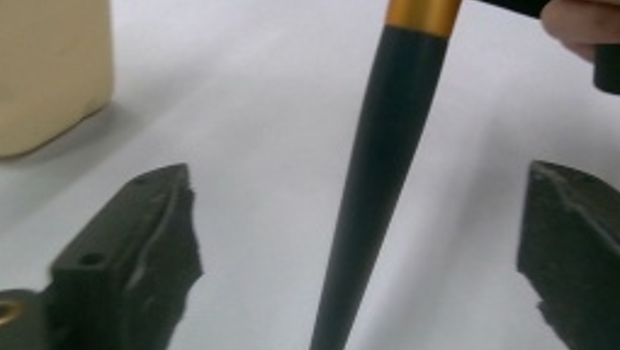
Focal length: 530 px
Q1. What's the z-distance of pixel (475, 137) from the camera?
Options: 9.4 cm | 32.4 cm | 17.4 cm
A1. 32.4 cm

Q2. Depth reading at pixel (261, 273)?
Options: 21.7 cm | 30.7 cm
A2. 21.7 cm

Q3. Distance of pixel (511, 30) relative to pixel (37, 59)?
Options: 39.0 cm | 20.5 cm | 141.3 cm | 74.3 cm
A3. 39.0 cm

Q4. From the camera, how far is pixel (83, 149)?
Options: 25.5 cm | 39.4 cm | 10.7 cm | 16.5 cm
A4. 25.5 cm

